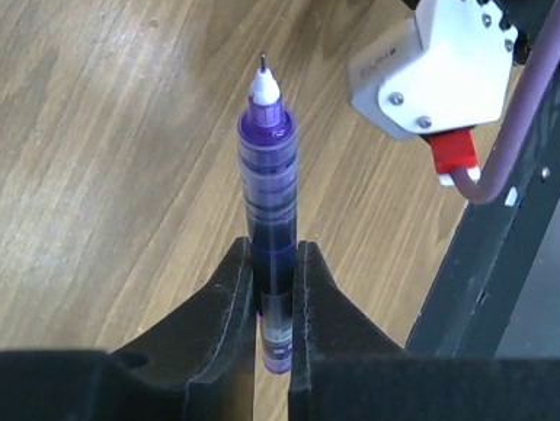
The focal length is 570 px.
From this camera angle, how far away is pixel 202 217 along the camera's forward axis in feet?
0.995

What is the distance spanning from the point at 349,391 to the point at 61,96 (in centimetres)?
24.3

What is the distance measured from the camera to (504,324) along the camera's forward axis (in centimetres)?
51.2

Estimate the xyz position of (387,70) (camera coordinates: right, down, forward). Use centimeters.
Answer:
(4.4, -5.7, 23.0)

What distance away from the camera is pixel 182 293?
307 mm

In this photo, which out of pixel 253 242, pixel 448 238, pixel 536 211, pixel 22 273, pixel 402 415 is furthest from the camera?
pixel 536 211

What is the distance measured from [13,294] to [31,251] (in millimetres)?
20

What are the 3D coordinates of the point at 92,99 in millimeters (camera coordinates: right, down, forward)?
(-84, -50, 255)

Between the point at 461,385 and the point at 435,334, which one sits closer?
the point at 461,385

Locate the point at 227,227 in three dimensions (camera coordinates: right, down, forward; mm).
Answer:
(-28, 9, 314)

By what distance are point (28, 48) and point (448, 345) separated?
0.380 meters

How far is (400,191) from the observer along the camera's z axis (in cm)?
39.1

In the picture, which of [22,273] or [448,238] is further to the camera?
[448,238]

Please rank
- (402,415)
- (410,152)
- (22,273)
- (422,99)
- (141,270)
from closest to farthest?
(402,415) → (422,99) → (22,273) → (141,270) → (410,152)

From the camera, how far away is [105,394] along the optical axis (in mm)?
35

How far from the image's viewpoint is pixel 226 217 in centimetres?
31.2

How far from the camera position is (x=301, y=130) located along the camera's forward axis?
1.075 feet

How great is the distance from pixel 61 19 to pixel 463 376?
24.8 centimetres

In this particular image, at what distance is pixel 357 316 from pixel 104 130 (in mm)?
199

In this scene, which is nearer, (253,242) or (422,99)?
(253,242)

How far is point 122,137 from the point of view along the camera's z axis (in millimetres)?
268

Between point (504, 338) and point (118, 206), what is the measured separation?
390 mm

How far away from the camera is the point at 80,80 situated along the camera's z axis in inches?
9.85
